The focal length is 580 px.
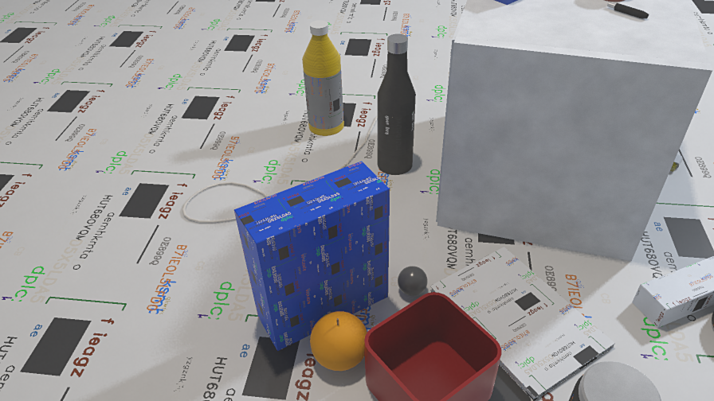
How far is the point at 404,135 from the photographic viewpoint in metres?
0.919

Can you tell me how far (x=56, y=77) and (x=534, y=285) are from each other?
1.074 m

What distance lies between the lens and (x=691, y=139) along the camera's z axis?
1.023 metres

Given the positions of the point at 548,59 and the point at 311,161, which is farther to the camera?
the point at 311,161

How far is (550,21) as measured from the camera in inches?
28.18

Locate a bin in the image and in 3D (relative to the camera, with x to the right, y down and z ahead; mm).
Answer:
[430, 354], at (90, 188, 704)

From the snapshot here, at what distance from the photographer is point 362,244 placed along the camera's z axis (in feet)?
2.239

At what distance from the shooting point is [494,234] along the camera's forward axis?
2.803 feet

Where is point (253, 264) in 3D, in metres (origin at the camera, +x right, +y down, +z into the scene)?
(-0.116, 0.072, 0.649)

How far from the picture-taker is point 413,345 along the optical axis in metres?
0.714

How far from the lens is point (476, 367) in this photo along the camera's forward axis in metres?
0.681

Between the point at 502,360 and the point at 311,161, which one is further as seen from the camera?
the point at 311,161

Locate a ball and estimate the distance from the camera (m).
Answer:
[412,281], 0.750 m

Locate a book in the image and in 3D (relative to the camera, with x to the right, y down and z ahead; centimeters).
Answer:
(525, 321), at (21.2, 15.3, 72.8)

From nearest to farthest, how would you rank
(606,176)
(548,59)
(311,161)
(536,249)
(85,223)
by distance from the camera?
(548,59) < (606,176) < (536,249) < (85,223) < (311,161)

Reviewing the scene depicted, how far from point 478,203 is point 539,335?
0.669 feet

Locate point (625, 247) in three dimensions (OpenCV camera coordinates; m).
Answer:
(0.372, 0.066, 0.801)

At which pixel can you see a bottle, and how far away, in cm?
(396, 110), 88.6 cm

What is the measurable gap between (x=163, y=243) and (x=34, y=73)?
672mm

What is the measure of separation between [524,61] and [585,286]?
32.0 centimetres

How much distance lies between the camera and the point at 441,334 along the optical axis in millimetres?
719
